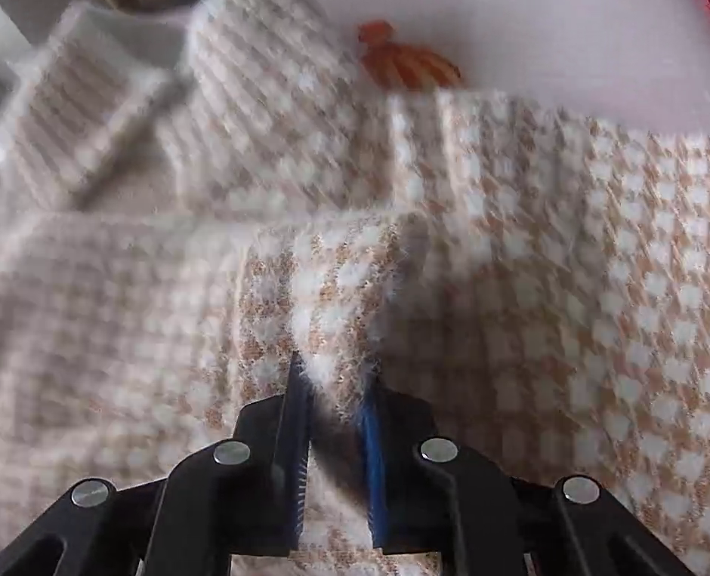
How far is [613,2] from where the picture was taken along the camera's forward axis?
0.174 m

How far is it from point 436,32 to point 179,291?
183 mm

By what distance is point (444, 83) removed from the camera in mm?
200

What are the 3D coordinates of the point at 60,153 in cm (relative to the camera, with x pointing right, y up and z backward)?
(-17.7, 7.8, -23.0)

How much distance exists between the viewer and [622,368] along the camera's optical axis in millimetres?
107

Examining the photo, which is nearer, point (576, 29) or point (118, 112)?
point (576, 29)

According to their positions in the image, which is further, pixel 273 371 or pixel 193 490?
pixel 273 371

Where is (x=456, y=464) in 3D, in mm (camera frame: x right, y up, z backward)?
(18, -31, -76)

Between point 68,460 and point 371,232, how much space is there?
5.58 inches

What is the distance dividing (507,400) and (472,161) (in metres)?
0.079

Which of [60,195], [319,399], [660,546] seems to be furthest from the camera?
[60,195]

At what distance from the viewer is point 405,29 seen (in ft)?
0.747

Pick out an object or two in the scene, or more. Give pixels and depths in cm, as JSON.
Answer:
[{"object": "coat", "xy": [637, 318], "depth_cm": 11.1}]

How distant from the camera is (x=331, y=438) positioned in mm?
105

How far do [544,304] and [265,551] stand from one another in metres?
0.093

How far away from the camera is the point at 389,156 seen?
0.172 metres

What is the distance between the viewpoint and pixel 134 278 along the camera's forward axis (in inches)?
6.88

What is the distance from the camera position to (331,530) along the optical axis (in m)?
0.110
